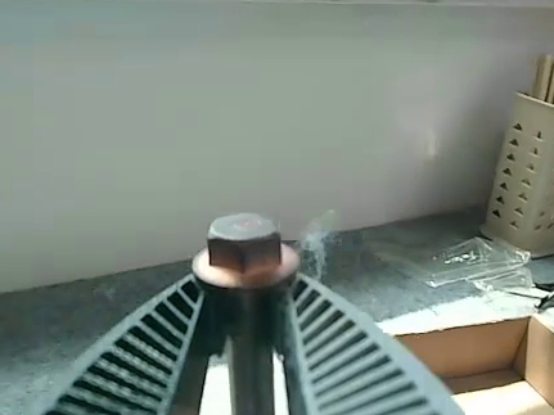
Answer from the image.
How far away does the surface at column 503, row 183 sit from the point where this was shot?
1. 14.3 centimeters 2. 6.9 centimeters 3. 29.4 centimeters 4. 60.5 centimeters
4

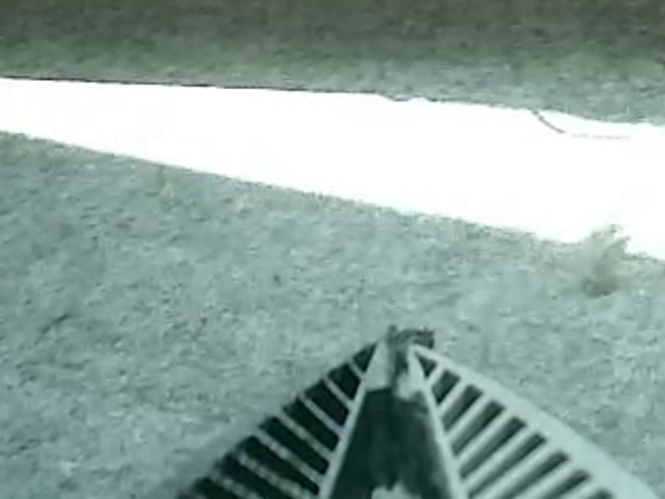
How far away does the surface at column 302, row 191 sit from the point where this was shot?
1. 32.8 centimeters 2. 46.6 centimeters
1

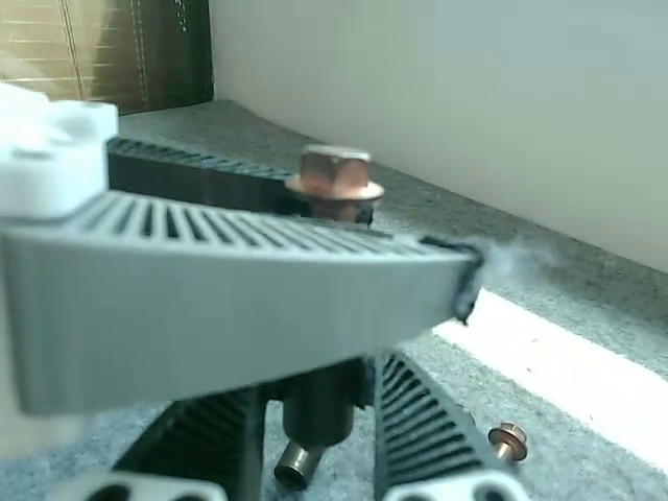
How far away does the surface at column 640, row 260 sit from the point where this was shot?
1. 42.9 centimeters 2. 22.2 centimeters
1

